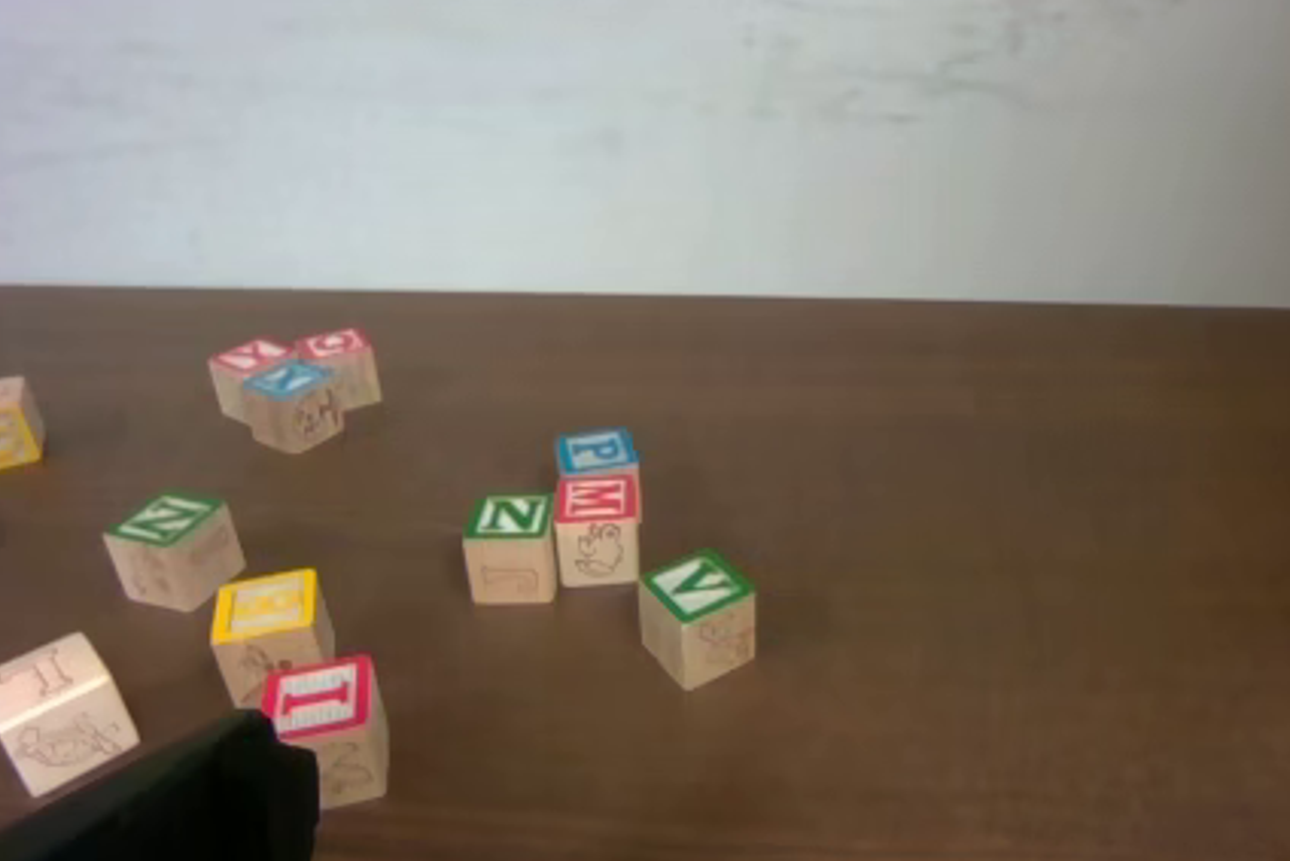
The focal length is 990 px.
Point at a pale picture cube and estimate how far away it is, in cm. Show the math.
Position in the image: (174, 549)
Opposite edges: (156, 500), (200, 607)
Size in the image = sqrt((200 - 156)^2 + (607 - 500)^2) = 116 px
True size: about 4.3 cm
Depth = focal length * true size / size in the image = 990 * 4.3 / 116 = 36.7 cm
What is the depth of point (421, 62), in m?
0.558
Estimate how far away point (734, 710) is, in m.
0.328
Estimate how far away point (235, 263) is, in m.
0.618
